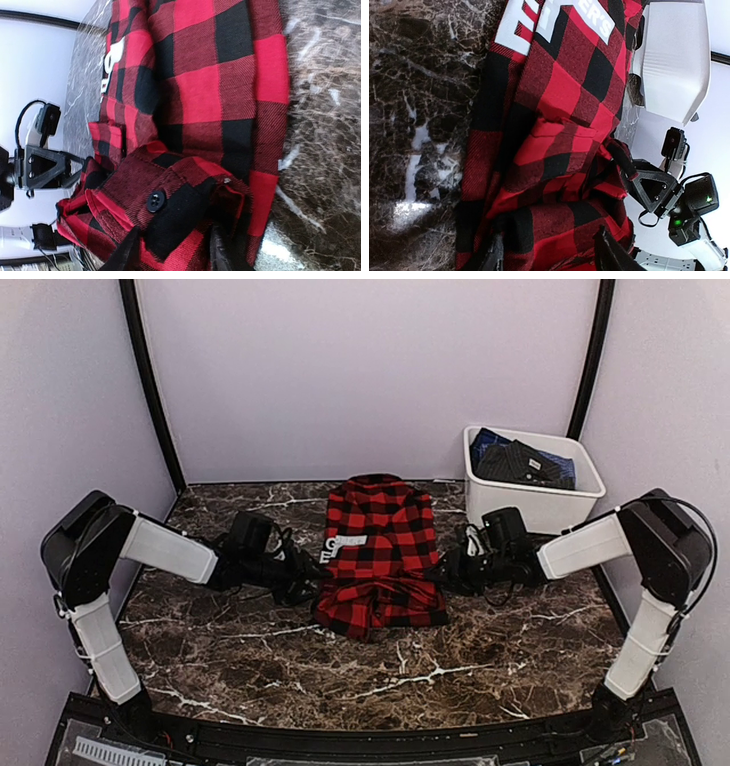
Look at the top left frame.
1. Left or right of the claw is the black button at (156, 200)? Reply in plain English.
Easy: left.
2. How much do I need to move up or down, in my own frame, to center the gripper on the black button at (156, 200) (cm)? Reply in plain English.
The black button at (156, 200) is 1.5 cm up.
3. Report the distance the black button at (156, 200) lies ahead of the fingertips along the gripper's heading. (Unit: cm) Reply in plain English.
I'd say 1.0 cm.
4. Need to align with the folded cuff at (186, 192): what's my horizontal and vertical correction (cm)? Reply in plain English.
0.5 cm right and 2.2 cm up in the gripper frame.
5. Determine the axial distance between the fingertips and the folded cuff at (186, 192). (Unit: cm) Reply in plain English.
1.0 cm along the approach axis.
